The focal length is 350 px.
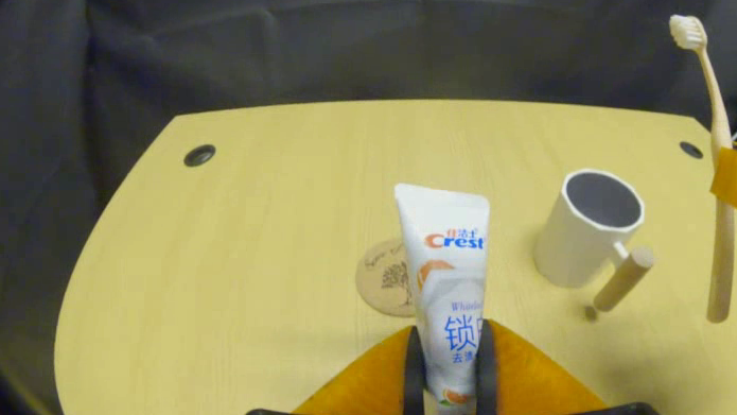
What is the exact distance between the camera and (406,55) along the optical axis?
680mm

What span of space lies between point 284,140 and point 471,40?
1.524 ft

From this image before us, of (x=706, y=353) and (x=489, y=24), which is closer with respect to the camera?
(x=706, y=353)

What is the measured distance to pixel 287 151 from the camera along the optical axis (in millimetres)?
522

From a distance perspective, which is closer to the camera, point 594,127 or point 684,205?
point 684,205

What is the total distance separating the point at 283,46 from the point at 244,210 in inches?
19.37

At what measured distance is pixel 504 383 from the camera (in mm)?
90

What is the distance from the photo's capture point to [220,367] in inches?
10.35

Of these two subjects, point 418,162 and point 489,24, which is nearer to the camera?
point 418,162

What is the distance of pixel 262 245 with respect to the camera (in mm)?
371

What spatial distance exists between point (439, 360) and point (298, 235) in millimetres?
290

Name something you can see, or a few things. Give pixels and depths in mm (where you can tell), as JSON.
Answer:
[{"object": "white cup", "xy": [585, 229], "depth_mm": 233}, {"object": "light wooden table", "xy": [248, 224], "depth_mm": 399}, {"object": "beige toothbrush", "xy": [716, 150]}, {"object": "round coaster", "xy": [389, 277], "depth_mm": 323}, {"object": "black cloth wall", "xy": [450, 22], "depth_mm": 609}, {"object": "white toothpaste tube", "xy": [444, 266], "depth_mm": 110}]

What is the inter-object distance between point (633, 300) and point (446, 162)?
1.057ft

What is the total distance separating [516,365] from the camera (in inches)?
3.92

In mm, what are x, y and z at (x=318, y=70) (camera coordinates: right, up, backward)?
(-130, 351, -724)

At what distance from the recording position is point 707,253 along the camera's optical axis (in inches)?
11.05

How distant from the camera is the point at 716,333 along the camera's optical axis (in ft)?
0.651

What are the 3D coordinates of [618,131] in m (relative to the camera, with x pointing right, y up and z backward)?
(0.477, 0.168, -0.509)
